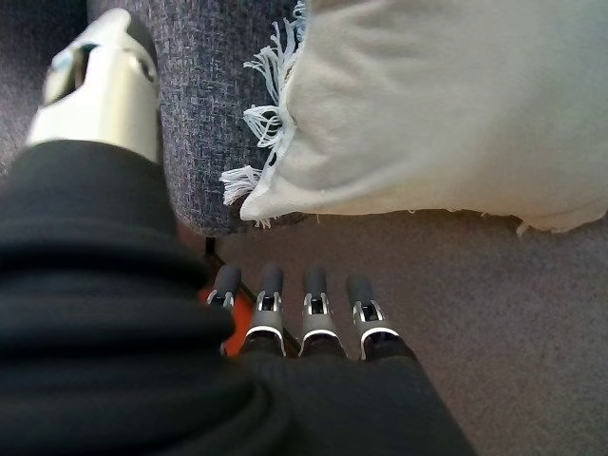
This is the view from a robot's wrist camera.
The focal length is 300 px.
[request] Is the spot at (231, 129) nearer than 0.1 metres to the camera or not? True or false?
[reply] false
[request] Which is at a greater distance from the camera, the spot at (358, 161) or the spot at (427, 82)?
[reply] the spot at (358, 161)
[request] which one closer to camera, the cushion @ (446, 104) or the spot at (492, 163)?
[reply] the cushion @ (446, 104)
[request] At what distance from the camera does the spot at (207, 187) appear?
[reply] 0.252 metres
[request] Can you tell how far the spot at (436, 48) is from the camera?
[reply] 0.161 metres
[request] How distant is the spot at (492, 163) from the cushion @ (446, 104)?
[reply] 0.075 metres
